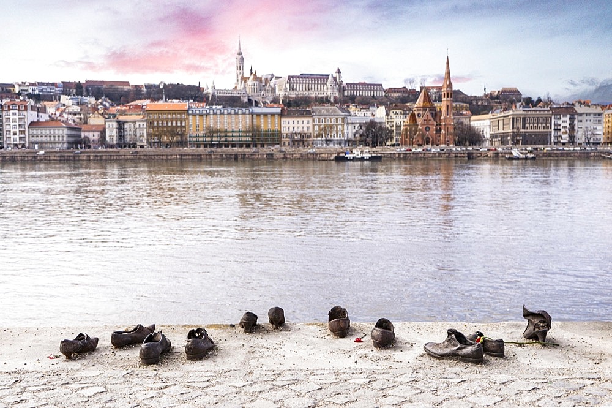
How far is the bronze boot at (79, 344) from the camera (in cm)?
513.3
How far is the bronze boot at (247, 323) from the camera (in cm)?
577.0
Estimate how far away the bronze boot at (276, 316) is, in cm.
586.7
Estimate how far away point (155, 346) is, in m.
4.953
